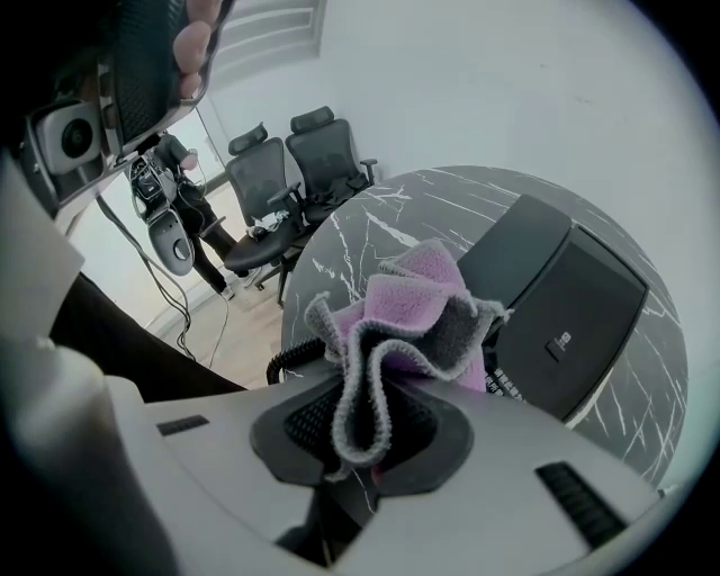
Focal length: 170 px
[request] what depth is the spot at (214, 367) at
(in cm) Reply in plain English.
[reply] The distance between the lens and the spot at (214, 367) is 100.1 centimetres.
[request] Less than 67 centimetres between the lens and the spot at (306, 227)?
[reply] no
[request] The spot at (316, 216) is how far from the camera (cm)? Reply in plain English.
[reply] The spot at (316, 216) is at a depth of 102.9 centimetres.
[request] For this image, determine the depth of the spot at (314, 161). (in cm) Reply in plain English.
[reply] Measured from the camera, the spot at (314, 161) is 114.4 centimetres away.
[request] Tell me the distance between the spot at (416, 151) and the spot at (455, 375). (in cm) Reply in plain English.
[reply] Straight-line distance, the spot at (416, 151) to the spot at (455, 375): 109.2 centimetres.
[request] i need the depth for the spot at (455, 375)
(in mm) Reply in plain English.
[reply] The spot at (455, 375) sits 80 millimetres from the camera.
